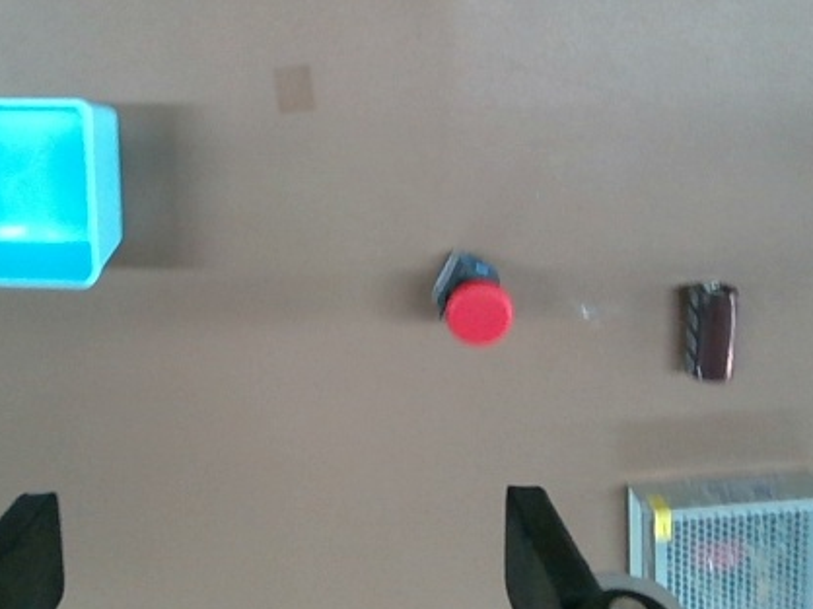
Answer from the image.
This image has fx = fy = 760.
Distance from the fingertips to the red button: 28.7 cm.
